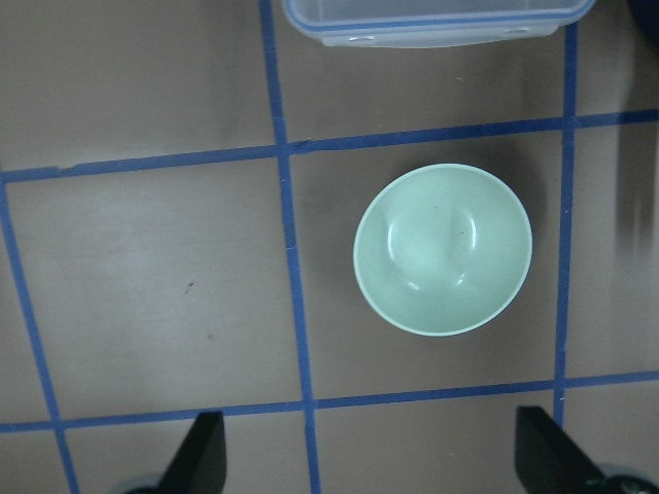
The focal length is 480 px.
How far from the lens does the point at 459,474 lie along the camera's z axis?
0.48 meters

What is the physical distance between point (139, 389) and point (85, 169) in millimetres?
208

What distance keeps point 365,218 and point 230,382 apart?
0.21 m

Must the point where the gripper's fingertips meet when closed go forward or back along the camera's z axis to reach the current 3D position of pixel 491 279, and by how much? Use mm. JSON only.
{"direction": "forward", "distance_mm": 231}

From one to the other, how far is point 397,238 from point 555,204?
137 millimetres

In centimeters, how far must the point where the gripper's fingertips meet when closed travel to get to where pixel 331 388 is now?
30.2

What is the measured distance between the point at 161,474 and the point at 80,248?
0.784ft

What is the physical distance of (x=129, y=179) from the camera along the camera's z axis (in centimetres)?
40.3

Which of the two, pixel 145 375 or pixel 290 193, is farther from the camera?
pixel 145 375

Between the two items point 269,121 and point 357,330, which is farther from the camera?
point 357,330

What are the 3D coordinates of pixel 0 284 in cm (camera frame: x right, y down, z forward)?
(-29.5, 3.2, 42.6)

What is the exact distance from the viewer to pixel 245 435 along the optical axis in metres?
0.47

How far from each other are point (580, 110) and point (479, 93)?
8.4 centimetres

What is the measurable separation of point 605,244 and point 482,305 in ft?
0.42

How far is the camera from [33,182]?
1.325 ft

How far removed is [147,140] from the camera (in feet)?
1.29

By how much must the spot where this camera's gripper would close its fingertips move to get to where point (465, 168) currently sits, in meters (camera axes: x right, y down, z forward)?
(0.086, -0.116, 0.186)

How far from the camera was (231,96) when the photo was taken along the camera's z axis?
38.6cm

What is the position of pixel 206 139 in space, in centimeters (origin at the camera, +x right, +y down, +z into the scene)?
(-10.3, -9.0, 39.4)

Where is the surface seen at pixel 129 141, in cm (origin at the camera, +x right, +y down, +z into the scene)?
(-16.7, -8.9, 39.5)

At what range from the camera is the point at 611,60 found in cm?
37.8

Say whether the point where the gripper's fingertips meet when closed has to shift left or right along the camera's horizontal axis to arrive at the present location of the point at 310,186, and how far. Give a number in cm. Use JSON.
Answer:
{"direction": "left", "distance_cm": 2.9}

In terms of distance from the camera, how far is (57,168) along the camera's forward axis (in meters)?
0.40

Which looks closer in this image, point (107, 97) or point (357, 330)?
point (107, 97)

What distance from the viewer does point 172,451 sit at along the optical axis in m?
0.47
